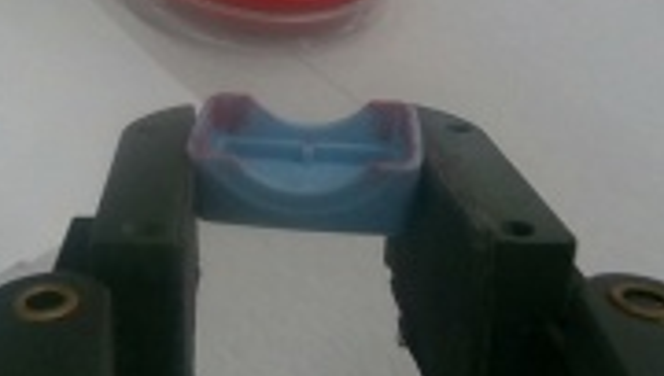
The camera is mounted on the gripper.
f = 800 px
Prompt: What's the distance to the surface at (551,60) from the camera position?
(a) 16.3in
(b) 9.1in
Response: (b) 9.1in

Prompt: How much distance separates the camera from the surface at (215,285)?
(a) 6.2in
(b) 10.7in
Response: (a) 6.2in

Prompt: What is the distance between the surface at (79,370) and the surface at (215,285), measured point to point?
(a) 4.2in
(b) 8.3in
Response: (a) 4.2in

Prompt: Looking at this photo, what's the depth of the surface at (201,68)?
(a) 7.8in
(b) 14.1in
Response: (a) 7.8in

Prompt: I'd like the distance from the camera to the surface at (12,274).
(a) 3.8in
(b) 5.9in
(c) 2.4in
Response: (b) 5.9in

